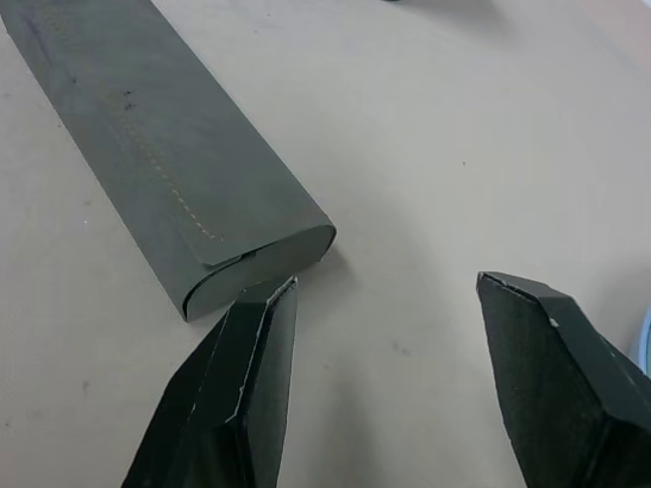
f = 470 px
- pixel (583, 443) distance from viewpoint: 6 cm
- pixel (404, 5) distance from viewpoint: 26 cm
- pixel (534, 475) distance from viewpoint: 7 cm
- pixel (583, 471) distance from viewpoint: 6 cm
